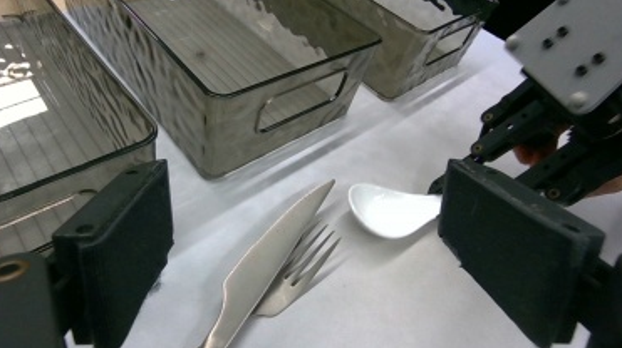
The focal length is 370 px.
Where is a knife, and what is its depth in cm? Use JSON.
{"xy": [250, 278], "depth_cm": 19.3}
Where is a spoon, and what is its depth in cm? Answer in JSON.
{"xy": [393, 211], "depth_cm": 24.9}
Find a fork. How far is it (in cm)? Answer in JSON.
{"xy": [287, 290], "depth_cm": 20.9}
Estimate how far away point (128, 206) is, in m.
0.075
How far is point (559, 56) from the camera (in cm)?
17.5
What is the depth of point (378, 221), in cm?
24.2
